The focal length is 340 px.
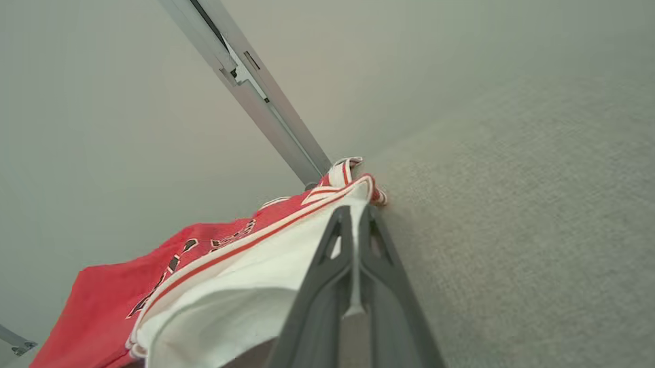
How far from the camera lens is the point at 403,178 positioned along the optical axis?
0.287 m

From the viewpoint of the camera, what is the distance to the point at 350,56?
52.0cm

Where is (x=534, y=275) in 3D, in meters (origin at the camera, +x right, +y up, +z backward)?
(0.104, -0.046, -0.161)

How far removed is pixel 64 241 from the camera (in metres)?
0.694

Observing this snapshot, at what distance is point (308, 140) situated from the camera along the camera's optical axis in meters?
0.592

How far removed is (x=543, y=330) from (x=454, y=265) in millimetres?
57

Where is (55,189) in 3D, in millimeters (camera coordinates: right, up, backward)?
(-508, -11, -633)

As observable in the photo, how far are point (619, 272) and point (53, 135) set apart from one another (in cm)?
75.4

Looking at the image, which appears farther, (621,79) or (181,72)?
(181,72)

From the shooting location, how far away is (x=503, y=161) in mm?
238

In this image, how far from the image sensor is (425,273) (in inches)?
7.79

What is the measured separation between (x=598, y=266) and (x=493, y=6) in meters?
0.462

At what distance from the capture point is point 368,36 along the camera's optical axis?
0.503 metres

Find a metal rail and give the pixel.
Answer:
[235,66]

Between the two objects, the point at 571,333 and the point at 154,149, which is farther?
the point at 154,149

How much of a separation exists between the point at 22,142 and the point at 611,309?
2.635 ft

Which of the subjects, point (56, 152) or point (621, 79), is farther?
point (56, 152)

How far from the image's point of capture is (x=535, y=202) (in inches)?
7.70
